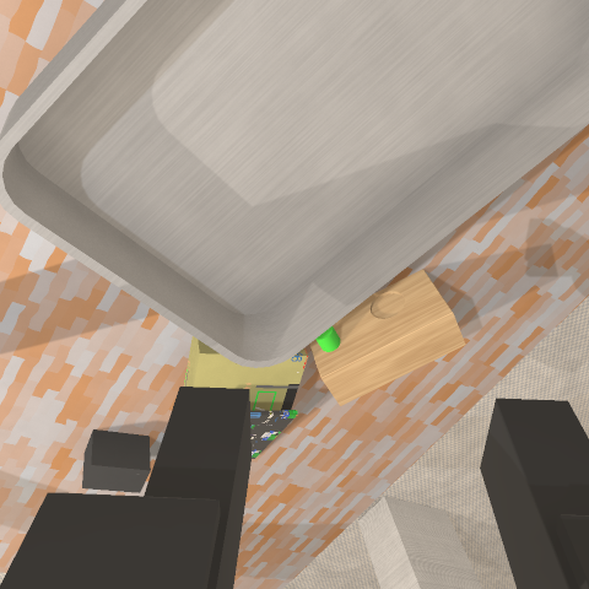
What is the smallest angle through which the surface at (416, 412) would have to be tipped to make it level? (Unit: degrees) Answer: 0
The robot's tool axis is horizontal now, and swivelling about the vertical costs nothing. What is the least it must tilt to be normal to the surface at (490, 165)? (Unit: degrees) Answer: 0
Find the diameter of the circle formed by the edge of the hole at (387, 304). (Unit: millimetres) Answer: 31
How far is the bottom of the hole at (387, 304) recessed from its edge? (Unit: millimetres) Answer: 3
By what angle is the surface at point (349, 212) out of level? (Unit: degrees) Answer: 0
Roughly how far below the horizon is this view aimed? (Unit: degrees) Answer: 51
